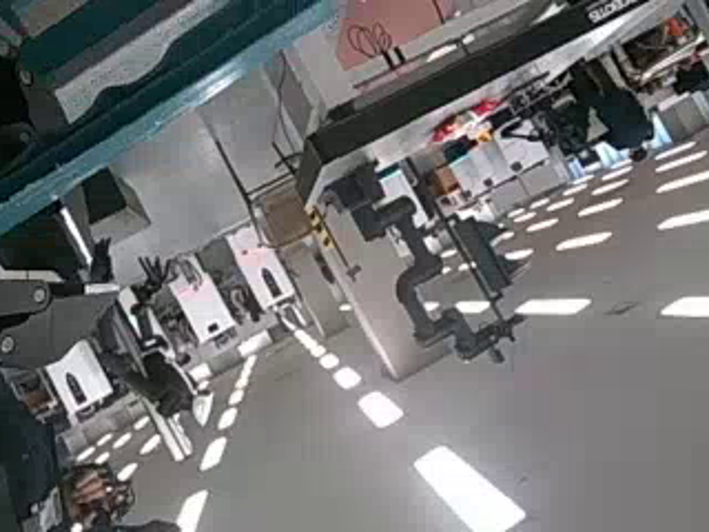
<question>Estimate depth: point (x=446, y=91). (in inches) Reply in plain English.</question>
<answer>Point (x=446, y=91) appears at a camera distance of 58.4 inches.</answer>
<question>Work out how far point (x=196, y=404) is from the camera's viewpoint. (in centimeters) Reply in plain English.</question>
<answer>The estimated depth of point (x=196, y=404) from the camera is 236.0 centimeters.</answer>
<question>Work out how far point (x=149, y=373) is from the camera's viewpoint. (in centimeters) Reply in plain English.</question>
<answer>The estimated depth of point (x=149, y=373) from the camera is 227.7 centimeters.</answer>
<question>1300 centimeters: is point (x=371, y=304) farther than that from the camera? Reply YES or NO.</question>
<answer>NO</answer>
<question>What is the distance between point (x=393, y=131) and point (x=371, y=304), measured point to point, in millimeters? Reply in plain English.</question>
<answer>Point (x=371, y=304) lies at a distance from point (x=393, y=131) of about 4238 millimeters.</answer>
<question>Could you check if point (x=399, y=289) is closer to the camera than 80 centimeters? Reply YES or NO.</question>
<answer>NO</answer>
